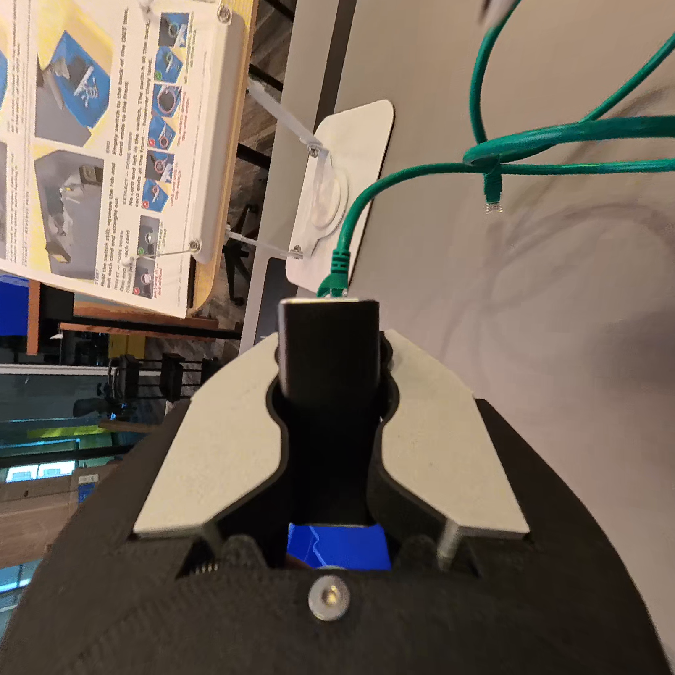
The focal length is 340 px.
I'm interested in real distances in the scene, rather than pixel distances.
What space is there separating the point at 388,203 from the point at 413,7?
19.7 cm

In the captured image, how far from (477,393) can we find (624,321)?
4.19 inches

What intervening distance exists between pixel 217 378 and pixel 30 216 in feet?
1.404

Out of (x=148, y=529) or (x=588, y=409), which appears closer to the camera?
(x=148, y=529)

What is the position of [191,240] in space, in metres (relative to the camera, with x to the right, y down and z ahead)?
(-0.140, -0.091, 0.331)

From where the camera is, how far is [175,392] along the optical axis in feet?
7.537

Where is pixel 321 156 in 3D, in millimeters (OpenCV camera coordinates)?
(-21, -241, 479)

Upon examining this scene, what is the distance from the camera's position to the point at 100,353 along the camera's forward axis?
430.0 cm

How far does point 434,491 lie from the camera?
0.066 metres

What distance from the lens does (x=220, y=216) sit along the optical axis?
0.345m

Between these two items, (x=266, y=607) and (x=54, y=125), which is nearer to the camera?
(x=266, y=607)

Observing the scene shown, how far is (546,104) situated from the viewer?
26.3 cm

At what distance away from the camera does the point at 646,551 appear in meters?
0.187

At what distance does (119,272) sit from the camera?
1.200ft

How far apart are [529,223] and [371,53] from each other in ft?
1.039

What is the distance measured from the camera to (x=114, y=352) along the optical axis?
472.7 centimetres

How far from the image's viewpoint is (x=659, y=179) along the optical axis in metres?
0.207

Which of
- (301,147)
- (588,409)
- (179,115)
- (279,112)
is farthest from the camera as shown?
(301,147)

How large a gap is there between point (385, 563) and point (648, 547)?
0.622 feet

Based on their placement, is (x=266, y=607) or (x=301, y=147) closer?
(x=266, y=607)

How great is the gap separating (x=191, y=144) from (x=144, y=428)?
4.173 metres

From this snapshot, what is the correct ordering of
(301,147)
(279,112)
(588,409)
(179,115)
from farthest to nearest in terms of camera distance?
(301,147), (279,112), (179,115), (588,409)

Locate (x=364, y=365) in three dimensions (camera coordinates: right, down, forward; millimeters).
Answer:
(7, 8, 91)
